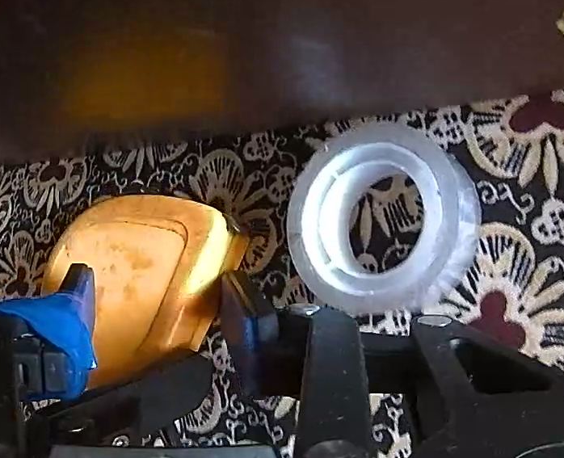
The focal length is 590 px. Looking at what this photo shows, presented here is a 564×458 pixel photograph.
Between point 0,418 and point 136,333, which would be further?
point 136,333

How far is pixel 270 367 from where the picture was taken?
9.7 centimetres

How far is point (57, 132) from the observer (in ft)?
0.566

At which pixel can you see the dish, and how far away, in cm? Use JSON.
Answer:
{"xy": [139, 262], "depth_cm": 15.7}

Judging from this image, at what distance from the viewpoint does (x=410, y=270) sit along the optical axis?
0.407 feet

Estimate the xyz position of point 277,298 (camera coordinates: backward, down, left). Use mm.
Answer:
(-162, 19, 1)

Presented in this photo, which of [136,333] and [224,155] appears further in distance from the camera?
[224,155]

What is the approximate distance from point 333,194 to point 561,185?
0.175 ft

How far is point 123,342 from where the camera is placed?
0.154 m

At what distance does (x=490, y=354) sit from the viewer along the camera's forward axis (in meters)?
0.083

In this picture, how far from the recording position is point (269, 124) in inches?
6.37

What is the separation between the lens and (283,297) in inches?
6.32

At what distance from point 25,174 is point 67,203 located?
0.119 feet

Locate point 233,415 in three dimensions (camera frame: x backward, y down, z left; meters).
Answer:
(-0.163, 0.052, 0.012)

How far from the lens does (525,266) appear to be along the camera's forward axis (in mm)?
126

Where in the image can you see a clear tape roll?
(385,234)

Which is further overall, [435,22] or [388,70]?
[388,70]

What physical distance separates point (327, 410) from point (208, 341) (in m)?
0.105

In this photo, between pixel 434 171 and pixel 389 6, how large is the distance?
45 millimetres
